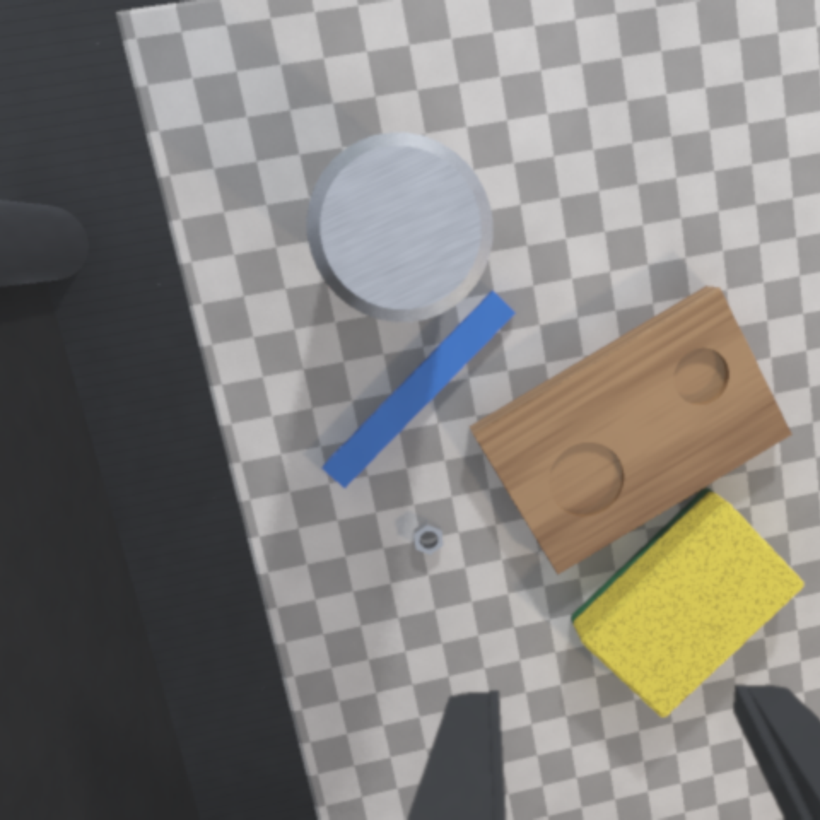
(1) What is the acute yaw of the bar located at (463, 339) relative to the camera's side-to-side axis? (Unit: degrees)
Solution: 46
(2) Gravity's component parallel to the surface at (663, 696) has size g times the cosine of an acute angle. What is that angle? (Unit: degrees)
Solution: 90
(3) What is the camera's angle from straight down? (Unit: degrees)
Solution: 12
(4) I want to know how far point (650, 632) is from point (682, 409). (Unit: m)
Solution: 0.11
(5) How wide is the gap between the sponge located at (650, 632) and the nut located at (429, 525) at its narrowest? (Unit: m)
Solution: 0.08
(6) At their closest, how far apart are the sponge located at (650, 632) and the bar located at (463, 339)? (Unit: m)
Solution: 0.13
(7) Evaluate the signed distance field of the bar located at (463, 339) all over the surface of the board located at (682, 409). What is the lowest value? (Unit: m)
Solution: 0.02
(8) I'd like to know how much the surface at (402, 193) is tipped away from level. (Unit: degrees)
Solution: 0
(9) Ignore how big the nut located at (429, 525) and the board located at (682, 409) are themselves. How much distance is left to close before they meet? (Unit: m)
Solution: 0.04
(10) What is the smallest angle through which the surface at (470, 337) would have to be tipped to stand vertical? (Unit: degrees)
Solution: 90
